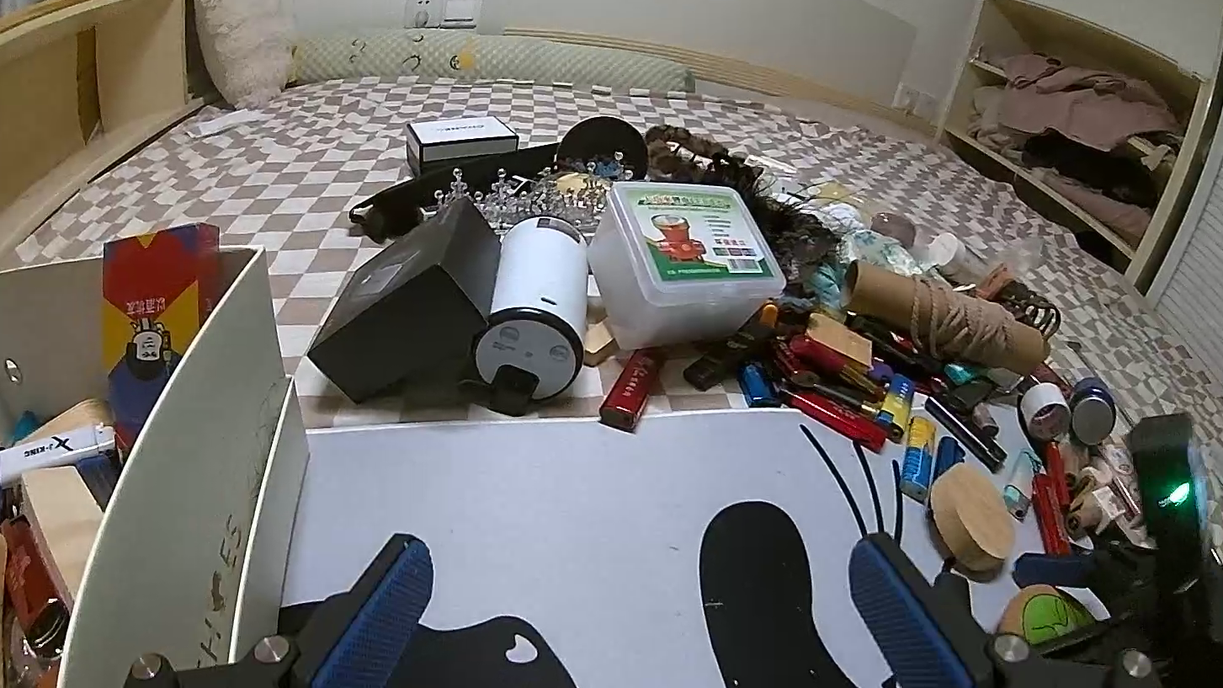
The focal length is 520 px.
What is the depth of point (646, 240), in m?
0.285
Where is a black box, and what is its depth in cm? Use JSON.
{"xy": [410, 312], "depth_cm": 23.7}
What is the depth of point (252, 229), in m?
0.379
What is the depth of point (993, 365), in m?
0.369
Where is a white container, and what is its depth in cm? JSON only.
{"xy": [681, 262], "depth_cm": 28.7}
